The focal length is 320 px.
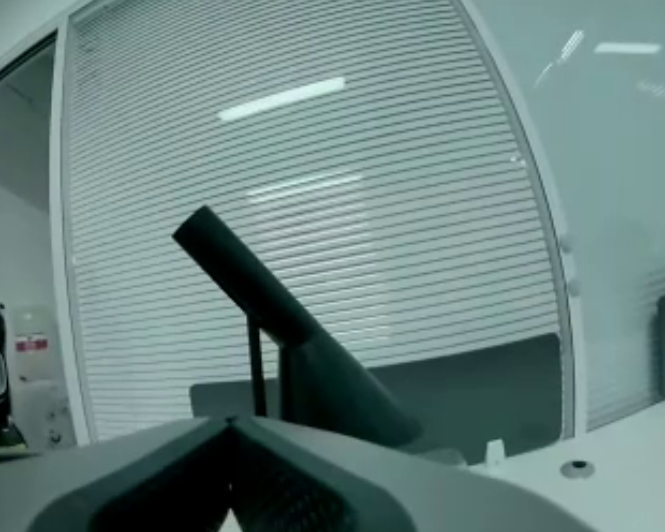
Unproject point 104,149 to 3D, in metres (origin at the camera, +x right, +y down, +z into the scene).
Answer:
(-0.624, -0.341, 0.729)

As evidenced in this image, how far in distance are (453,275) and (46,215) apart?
7.815 ft

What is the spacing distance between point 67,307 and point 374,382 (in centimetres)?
84.8

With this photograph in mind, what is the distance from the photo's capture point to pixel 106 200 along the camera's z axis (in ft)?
2.36

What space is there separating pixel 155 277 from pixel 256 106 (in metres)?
0.49

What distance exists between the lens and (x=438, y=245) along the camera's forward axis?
2.231 feet

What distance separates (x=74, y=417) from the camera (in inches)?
26.10

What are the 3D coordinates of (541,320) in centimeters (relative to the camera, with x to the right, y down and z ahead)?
(44.2, 11.1, 65.9)

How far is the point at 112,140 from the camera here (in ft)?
2.39

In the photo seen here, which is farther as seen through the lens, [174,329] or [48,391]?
[48,391]

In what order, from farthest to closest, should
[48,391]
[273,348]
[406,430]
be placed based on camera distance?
1. [48,391]
2. [273,348]
3. [406,430]

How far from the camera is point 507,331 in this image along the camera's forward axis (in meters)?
0.66

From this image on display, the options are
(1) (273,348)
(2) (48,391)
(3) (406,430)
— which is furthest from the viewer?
(2) (48,391)

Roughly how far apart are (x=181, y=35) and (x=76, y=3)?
57.1cm

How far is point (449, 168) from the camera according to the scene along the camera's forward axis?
69.0 cm

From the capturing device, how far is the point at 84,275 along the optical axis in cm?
70.9

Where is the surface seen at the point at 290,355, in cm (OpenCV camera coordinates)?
(-3.6, 8.1, 28.8)

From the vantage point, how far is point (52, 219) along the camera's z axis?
702 millimetres

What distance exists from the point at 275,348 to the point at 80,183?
0.73 m

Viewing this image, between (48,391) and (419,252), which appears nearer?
(419,252)

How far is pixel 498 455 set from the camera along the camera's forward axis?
58.9cm

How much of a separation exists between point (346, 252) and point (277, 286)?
16.26 inches

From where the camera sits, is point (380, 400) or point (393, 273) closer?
point (380, 400)
